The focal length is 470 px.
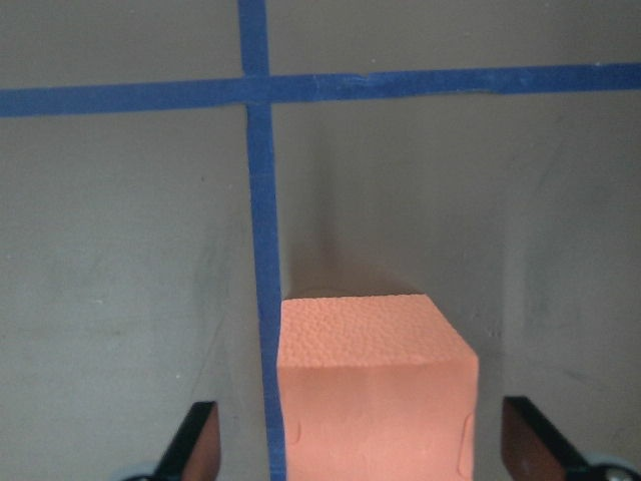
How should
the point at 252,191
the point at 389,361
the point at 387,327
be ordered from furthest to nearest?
the point at 252,191
the point at 387,327
the point at 389,361

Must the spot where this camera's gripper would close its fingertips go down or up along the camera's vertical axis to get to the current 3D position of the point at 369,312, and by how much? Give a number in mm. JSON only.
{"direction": "up", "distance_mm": 31}

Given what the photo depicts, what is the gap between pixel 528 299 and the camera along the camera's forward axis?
0.645 feet

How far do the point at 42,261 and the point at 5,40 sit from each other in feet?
0.273

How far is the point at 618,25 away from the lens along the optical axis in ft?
0.575

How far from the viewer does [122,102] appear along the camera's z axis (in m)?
0.175

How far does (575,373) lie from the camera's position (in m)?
0.204

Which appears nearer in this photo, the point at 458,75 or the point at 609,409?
the point at 458,75

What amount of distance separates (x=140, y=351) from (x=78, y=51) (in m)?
0.119

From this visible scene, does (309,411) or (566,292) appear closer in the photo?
(309,411)

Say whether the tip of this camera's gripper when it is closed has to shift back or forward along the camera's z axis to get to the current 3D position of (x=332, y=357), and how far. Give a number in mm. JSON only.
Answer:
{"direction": "back", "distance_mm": 20}

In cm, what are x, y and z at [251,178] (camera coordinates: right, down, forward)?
(-2.7, -2.5, 18.2)

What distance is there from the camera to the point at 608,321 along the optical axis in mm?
200

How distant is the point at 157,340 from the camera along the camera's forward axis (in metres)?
0.195

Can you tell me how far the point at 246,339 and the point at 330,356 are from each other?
0.065 m

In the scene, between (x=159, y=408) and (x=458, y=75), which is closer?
(x=458, y=75)

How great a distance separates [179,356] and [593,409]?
18.5 centimetres

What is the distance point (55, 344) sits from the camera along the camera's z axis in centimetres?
19.3

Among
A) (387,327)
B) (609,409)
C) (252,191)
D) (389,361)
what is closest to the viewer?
(389,361)

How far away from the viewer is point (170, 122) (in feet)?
0.581

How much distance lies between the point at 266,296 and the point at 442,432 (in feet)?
0.282

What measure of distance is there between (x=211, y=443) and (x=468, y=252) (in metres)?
0.121

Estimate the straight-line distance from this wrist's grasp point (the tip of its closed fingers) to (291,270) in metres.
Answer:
0.060

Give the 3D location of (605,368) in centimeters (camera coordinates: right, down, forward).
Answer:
(12.5, 5.6, 20.4)

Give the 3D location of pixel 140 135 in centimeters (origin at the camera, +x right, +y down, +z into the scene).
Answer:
(-6.9, -4.1, 17.8)

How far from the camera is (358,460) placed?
14.2 cm

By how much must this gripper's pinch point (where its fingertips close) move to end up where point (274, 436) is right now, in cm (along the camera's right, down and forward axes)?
(-3.3, 2.8, 4.5)
